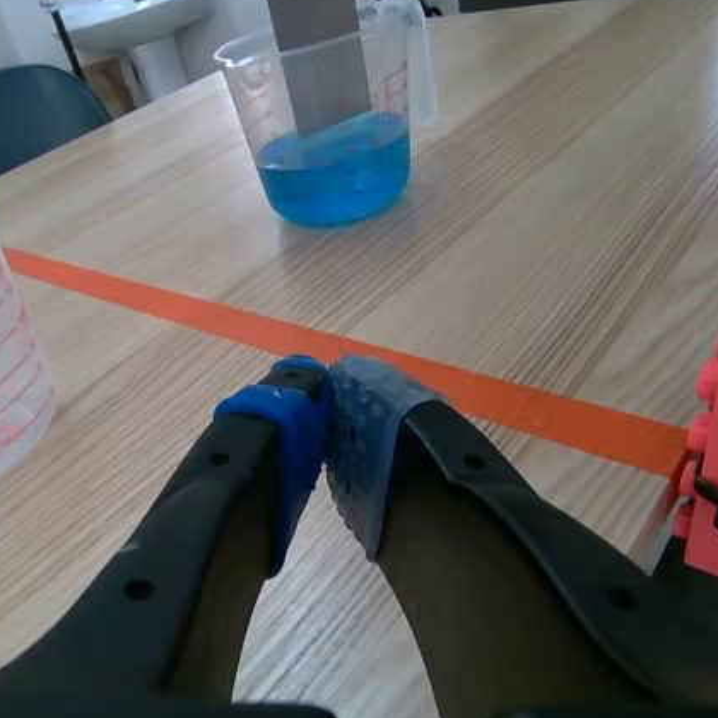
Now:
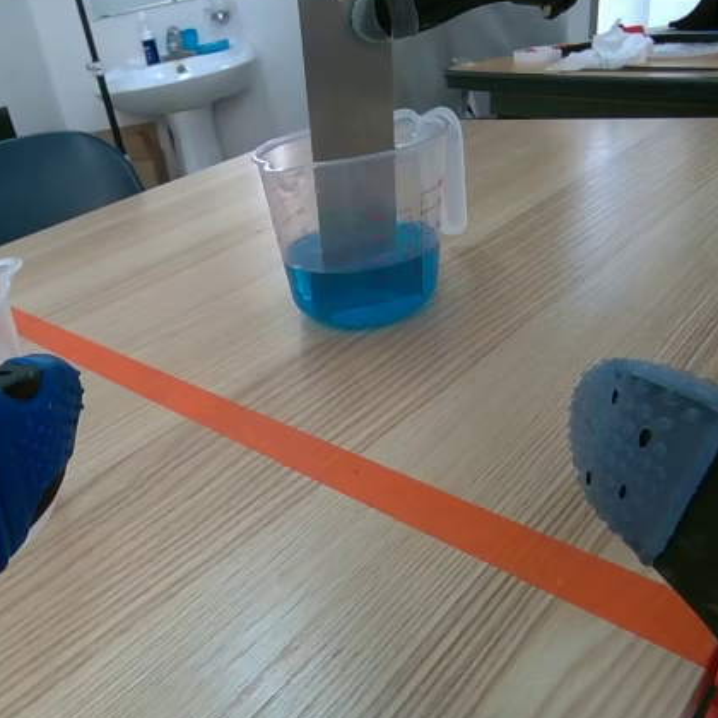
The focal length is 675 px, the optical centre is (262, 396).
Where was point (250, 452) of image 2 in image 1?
[237, 345]
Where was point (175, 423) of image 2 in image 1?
[163, 328]
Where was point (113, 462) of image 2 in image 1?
[107, 369]
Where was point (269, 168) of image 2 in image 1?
[232, 64]
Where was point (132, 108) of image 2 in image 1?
[92, 45]
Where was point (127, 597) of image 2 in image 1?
[132, 481]
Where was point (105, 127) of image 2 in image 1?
[66, 67]
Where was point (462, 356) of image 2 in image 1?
[437, 239]
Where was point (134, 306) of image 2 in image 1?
[113, 229]
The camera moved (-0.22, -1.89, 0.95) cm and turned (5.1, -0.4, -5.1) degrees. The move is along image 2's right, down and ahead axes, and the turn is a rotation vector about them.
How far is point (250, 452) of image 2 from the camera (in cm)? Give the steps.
In image 1: (237, 345)
Lens distortion: small
Without the rotation = (237, 345) rotated by (-5.1, 0.4, 5.1) degrees = (244, 403)
Parallax in y = 403 - 452 = -49 px
Pixels from centre = 403 - 396 = 7 px
Depth = (focal length * move down - pixels from centre * move ahead) / parallax = (675 * (-1.89) - 7 * 0.95) / (-49) = (-1275.75 - 6.65) / (-49) = -1282.4 / (-49) = 26.2 cm
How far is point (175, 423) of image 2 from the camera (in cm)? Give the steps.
In image 1: (163, 328)
Lens distortion: small
Without the rotation = (163, 328) rotated by (-5.1, 0.4, 5.1) degrees = (172, 380)
Parallax in y = 380 - 423 = -43 px
Pixels from centre = 380 - 396 = -16 px
Depth = (focal length * move down - pixels from centre * move ahead) / parallax = (675 * (-1.89) - (-16) * 0.95) / (-43) = (-1275.75 - (-15.2)) / (-43) = -1260.55 / (-43) = 29.3 cm
